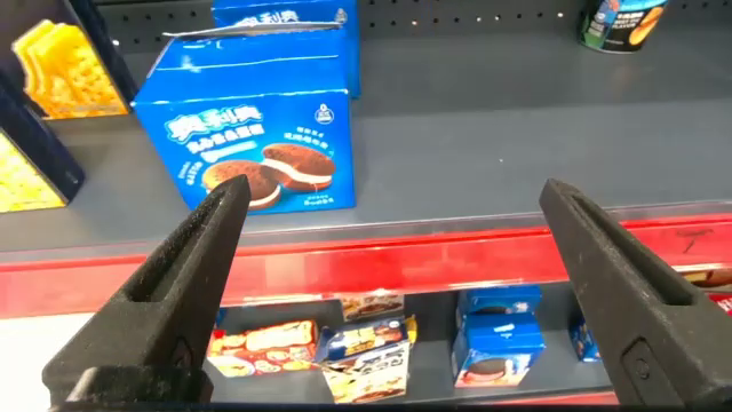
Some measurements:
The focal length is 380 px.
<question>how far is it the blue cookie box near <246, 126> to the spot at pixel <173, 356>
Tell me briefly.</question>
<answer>My estimate is 137 mm.</answer>
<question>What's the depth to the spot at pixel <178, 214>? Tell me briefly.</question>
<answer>240 mm from the camera.</answer>
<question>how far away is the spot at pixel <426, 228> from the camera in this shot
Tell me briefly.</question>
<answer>It's about 232 mm away.</answer>
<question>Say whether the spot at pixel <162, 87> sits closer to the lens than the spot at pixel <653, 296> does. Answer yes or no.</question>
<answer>No</answer>
